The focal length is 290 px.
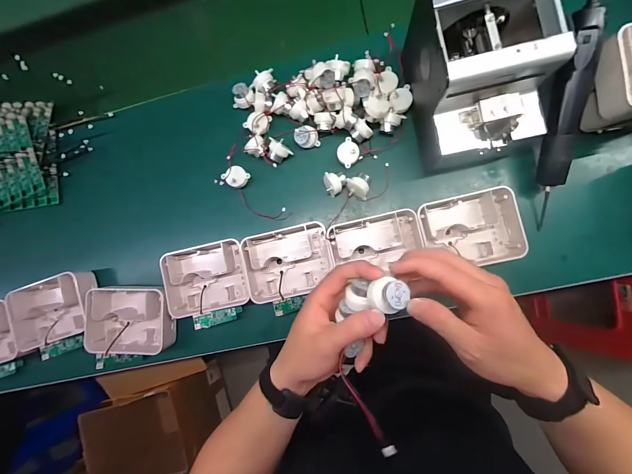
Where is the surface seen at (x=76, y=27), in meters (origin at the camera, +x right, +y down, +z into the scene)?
(-0.380, -0.332, 0.462)

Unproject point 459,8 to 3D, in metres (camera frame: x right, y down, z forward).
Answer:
(0.153, -0.244, 0.310)

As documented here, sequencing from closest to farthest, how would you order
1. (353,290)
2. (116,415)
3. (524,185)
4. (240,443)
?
(353,290), (240,443), (524,185), (116,415)

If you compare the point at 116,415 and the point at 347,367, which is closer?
the point at 347,367

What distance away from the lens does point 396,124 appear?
42.6cm

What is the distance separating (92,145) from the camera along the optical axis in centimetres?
50.1

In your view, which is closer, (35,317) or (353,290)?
(353,290)

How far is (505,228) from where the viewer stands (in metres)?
0.413

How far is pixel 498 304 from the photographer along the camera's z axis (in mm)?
229

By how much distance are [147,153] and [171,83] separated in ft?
0.539

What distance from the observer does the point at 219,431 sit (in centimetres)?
35.1

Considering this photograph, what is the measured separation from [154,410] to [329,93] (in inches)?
49.42

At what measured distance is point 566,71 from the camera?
348 mm

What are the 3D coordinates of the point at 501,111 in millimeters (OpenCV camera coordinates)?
(213, -143, 332)

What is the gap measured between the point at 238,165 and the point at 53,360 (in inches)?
19.85

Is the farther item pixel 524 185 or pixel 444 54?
pixel 524 185

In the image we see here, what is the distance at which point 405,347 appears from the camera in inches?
19.25

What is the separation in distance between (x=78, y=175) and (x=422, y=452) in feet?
2.412

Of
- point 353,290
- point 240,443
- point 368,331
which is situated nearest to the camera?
point 368,331

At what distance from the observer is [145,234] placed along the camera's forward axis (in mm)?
638

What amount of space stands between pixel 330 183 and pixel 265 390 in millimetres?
279

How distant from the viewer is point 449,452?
0.426m

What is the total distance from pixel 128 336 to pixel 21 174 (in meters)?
0.328
